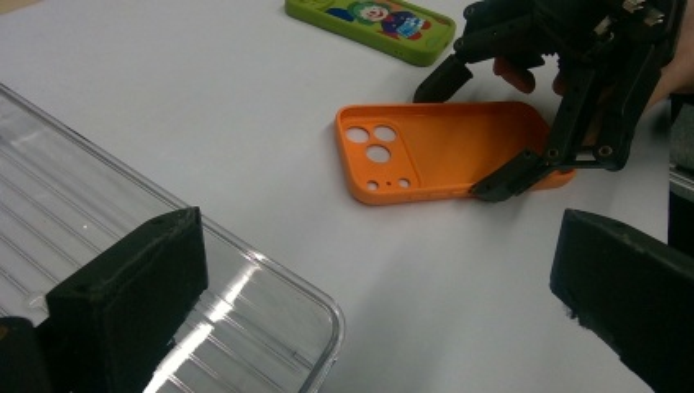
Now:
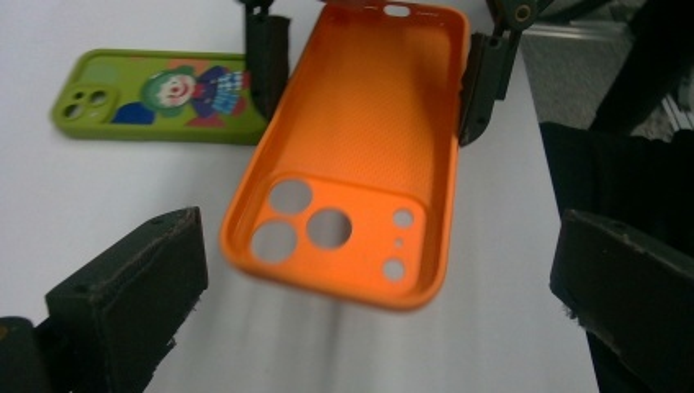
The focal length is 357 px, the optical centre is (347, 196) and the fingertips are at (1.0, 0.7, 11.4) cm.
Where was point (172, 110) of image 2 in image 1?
[367, 21]
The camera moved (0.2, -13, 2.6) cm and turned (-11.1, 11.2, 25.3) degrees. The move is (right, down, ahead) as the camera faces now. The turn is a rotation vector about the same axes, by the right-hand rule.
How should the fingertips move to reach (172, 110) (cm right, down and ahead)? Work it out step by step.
In image 1: (367, 21)
Lens distortion: small
Corrected for the turn = (367, 21) rotated by (11.1, -11.2, -25.3) degrees = (191, -54)
Shift in y = -54 − 110 = -164 px
Pixels from centre = -54 − 196 = -250 px
Depth = (focal length × move down − pixels from centre × move ahead) / shift = (357 × (-13) − (-250) × 2.6) / (-164) = (-4641 − (-650)) / (-164) = -3991 / (-164) = 24.3 cm
Right of the camera = (x − centre x) × depth / focal length = (172 − 347) × 24.3 / 357 = -11.9 cm
Down from the camera = (y − centre y) × depth / focal length = (110 − 196) × 24.3 / 357 = -5.9 cm
Offset = (right, down, depth) − fingertips = (-11.9, -5.9, 24.3) − (1.0, 0.7, 11.4) = (-12.9, -6.6, 12.9) cm
Between the fingers? no
